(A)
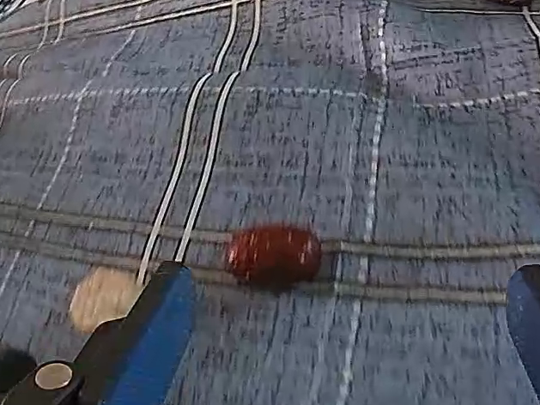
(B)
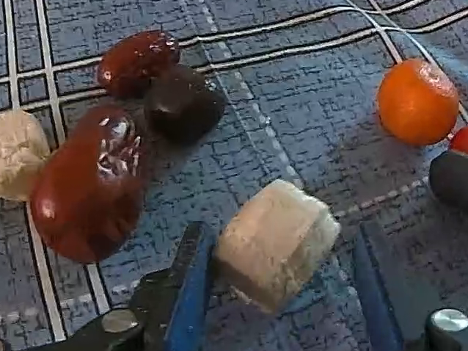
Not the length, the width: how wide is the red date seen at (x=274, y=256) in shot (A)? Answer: 2 cm
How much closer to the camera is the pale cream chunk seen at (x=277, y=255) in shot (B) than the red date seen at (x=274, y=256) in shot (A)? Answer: 6 cm
